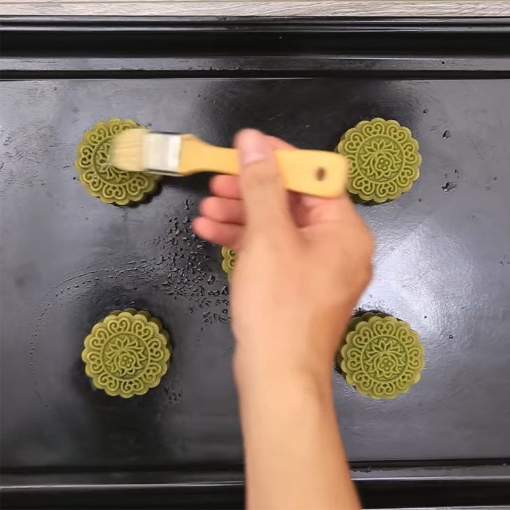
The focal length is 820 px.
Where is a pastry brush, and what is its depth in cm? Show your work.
Position in the image: (224, 160)
Endpoints: (113, 147), (347, 174)
Span in pixels = √((347 - 113)² + (174 - 147)²) = 236 px
Physical span ≈ 17.0 cm
Distance = focal length × physical span / span in pixels = 820 × 17.0 / 236 = 59.1 cm
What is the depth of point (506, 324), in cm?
70.3
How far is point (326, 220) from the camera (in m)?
0.555
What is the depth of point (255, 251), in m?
0.526
